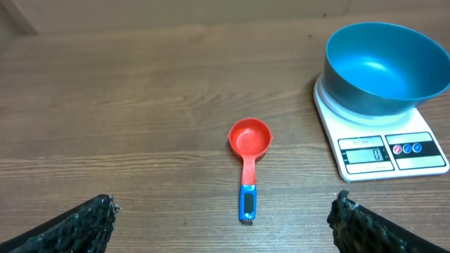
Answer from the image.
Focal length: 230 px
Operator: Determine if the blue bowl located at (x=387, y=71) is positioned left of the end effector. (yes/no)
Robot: No
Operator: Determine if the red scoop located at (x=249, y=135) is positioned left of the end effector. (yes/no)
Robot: No
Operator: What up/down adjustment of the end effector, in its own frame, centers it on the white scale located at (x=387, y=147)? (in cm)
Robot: 10.4 down
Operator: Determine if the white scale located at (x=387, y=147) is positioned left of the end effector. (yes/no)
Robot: No
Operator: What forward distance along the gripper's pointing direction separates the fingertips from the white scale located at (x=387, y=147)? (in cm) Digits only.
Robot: 21.9
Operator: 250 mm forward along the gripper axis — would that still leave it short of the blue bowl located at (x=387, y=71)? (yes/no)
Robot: Yes
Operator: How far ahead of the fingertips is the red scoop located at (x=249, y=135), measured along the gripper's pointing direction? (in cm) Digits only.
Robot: 26.0
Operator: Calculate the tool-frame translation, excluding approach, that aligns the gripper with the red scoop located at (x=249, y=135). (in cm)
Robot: 3.9 right and 10.6 down
